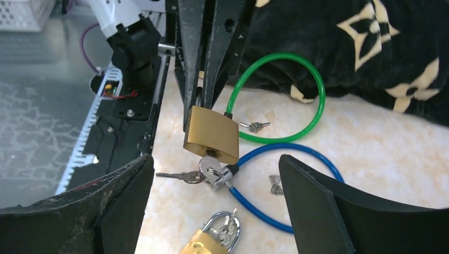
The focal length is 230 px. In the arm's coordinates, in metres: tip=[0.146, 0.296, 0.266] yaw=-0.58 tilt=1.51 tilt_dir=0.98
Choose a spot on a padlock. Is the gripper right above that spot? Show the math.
Padlock: at (210, 137)
Going straight down, the gripper lands at: (218, 160)
Gap right in the image ≈ -0.007 m
Gap up in the image ≈ 0.007 m
Image right, in the arm's axes = (cos(yaw), sin(yaw)) = (cos(-0.58), sin(-0.58)) = (0.836, -0.548)
Image up, in the arm's axes = (-sin(yaw), cos(yaw)) = (0.548, 0.836)
Move = gap right × image right + gap up × image up = -0.007 × (0.836, -0.548) + 0.007 × (0.548, 0.836) = (-0.002, 0.010) m
Target = tip + move = (0.146, 0.296) + (-0.002, 0.010) = (0.144, 0.306) m
Length of the move = √((-0.002)² + 0.010²) = 0.010 m
Lined up (within 0.02 m)? 0.010 < 0.02, so yes
